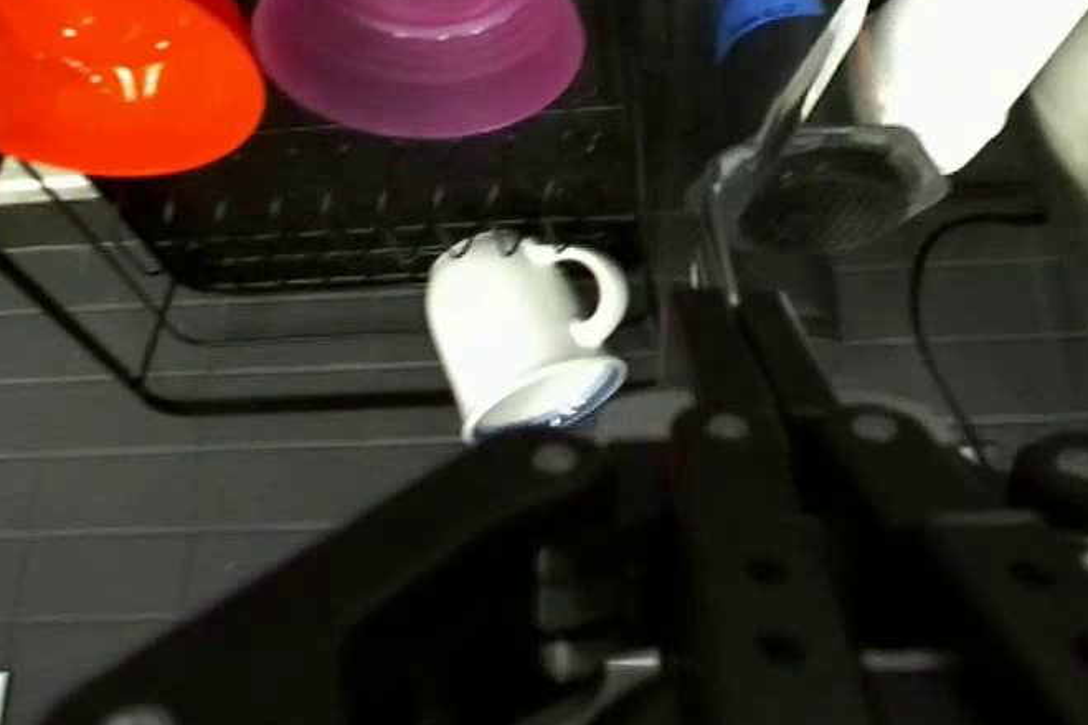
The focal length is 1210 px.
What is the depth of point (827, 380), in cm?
14.0
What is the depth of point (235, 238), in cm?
67.3
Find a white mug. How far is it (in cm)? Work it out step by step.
Position in the image: (534, 370)
Opposite edges: (435, 344), (626, 311)
Size in the image = sqrt((626 - 435)^2 + (344 - 311)^2) = 194 px
Physical size: about 10.1 cm
Distance = focal length * physical size / size in the image = 1210 * 10.1 / 194 = 63.0 cm
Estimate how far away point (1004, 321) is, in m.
0.708
